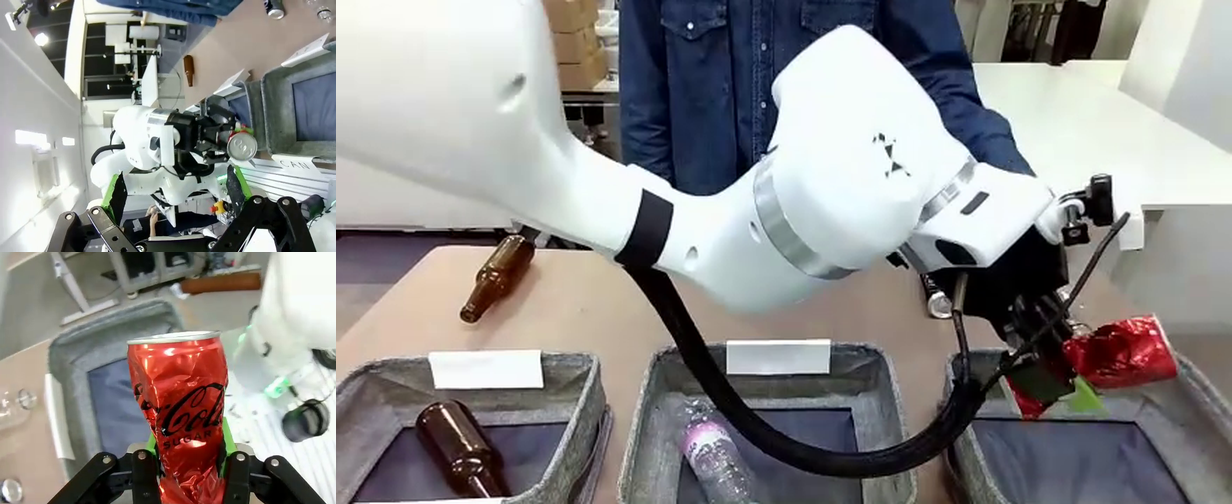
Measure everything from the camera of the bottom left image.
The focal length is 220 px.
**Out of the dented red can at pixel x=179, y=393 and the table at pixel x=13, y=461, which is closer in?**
the dented red can

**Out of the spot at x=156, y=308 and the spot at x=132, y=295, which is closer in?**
the spot at x=156, y=308

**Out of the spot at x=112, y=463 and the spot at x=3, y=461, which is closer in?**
the spot at x=112, y=463

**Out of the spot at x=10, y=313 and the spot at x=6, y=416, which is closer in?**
the spot at x=6, y=416

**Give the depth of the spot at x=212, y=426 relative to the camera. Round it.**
11 cm

